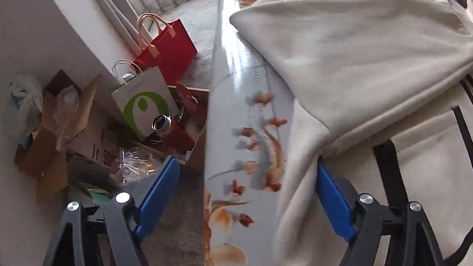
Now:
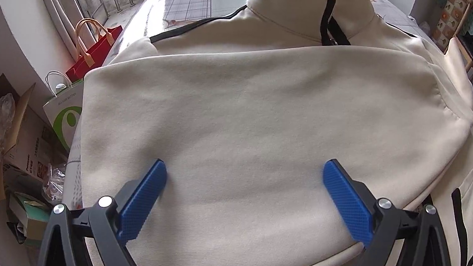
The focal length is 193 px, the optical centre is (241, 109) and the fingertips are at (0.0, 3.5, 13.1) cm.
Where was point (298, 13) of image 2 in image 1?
out of view
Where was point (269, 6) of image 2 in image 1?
out of view
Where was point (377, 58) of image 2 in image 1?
[419, 5]
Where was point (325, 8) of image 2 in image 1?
out of view
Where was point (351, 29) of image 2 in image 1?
out of view
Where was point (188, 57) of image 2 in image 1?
[318, 1]
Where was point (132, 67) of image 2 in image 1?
[282, 4]
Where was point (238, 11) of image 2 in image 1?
out of view
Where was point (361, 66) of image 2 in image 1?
[412, 9]
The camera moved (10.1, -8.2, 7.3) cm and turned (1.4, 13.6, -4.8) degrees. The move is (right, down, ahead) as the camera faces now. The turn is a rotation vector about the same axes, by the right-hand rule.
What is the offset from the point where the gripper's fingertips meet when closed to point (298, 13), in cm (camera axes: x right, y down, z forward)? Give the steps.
Same point in image 1: out of view, so can't triangulate
Depth ≈ 17.7 cm
Right of the camera ≈ 6.0 cm
Down from the camera ≈ -10.0 cm
Offset = (right, down, depth) − fingertips = (6.0, -10.0, 17.7) − (0.0, 3.5, 13.1) = (6.0, -13.5, 4.6) cm
Between the fingers? no
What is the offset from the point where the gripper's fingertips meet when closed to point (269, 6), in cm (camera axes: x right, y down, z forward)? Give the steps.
Same point in image 1: out of view, so can't triangulate
Depth ≈ 18.1 cm
Right of the camera ≈ 3.0 cm
Down from the camera ≈ -10.9 cm
Offset = (right, down, depth) − fingertips = (3.0, -10.9, 18.1) − (0.0, 3.5, 13.1) = (3.0, -14.4, 5.0) cm
Between the fingers? no
